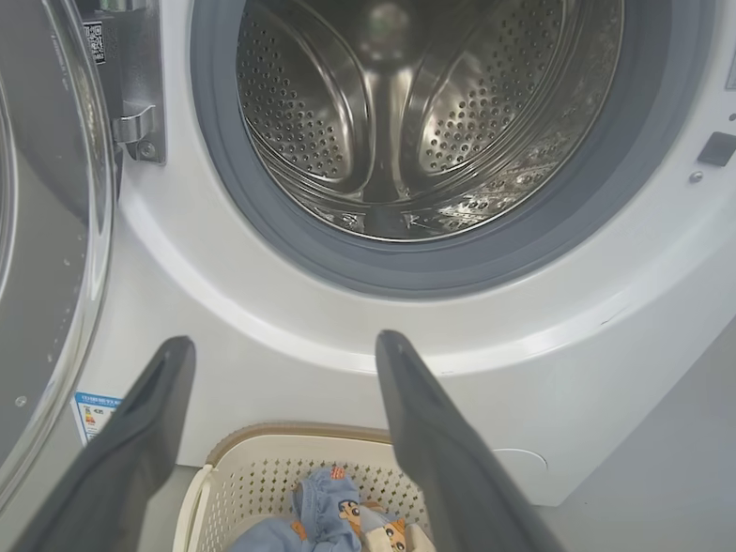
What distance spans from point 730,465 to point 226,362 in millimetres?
768

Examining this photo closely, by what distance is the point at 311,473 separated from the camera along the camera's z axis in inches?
18.88

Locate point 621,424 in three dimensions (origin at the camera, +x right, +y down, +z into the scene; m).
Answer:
(0.249, 0.148, 0.499)

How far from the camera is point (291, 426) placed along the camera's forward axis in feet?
1.49

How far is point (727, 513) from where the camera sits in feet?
2.21

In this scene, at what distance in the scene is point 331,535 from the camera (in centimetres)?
40.1

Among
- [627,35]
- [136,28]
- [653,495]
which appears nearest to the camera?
[136,28]

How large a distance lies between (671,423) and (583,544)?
31.8 centimetres

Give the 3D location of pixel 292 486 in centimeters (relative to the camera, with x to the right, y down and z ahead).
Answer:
(-7.9, 22.0, 47.9)

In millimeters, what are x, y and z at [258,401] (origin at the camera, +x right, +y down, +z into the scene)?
(-107, 123, 443)

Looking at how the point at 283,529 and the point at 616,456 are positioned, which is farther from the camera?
the point at 616,456

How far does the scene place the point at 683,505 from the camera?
67.1cm

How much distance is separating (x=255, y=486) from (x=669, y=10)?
0.51 m

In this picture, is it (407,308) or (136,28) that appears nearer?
(136,28)

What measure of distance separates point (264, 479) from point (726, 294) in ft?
1.44

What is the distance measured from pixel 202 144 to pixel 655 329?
0.39m

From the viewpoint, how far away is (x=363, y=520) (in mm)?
461

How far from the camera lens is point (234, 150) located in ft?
1.01

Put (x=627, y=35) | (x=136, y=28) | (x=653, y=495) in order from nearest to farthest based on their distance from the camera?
1. (x=136, y=28)
2. (x=627, y=35)
3. (x=653, y=495)

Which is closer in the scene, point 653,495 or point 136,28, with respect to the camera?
point 136,28

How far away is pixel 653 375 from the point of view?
456mm

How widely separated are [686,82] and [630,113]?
0.04 meters

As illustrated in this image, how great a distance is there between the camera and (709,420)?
0.82 metres
